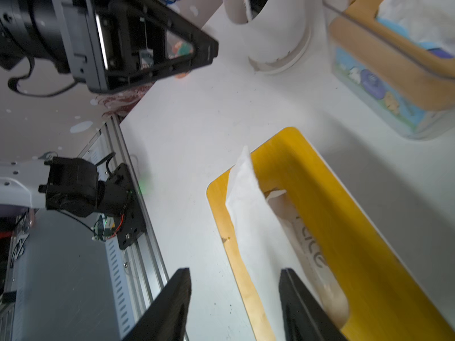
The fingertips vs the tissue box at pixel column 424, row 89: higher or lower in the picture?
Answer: lower
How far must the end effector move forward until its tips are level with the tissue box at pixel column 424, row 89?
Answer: 13.5cm
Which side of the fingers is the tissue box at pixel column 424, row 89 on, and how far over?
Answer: right: 18.3cm
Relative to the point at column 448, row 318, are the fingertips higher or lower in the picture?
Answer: higher
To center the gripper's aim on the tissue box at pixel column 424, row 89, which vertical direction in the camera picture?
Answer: up
